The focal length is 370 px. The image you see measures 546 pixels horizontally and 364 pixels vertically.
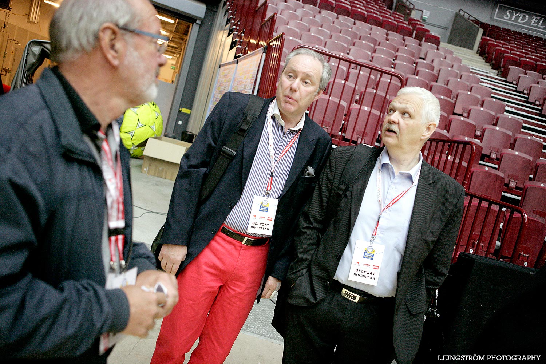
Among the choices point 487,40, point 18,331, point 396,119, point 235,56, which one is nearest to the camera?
point 18,331

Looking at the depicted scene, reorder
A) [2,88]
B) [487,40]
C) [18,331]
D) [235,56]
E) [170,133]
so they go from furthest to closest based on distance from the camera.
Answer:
[487,40] → [170,133] → [235,56] → [2,88] → [18,331]

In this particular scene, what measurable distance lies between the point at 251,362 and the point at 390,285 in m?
1.20

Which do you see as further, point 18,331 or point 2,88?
point 2,88

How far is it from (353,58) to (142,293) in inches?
295

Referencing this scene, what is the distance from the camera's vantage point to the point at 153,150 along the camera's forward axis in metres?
6.11

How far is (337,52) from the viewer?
23.7ft

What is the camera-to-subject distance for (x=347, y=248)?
5.01 ft

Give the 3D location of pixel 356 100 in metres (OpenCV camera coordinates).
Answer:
(1.43, -1.40, 6.31)

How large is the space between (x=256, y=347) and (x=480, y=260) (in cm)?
147

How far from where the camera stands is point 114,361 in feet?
6.49

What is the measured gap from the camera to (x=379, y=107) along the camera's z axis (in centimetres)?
579

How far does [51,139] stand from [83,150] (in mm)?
58

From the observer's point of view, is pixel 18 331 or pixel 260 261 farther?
pixel 260 261

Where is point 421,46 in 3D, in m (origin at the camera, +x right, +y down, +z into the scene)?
(4.33, -3.96, 10.74)

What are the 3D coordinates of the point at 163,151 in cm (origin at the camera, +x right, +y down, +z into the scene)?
(-182, -51, 613)

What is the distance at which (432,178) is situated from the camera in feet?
5.21

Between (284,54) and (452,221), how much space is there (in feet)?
15.5

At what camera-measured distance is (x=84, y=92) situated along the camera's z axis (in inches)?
29.2

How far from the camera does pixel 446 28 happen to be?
1554 cm

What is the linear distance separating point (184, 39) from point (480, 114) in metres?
10.9

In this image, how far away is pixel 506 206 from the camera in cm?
340

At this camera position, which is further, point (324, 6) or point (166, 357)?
point (324, 6)
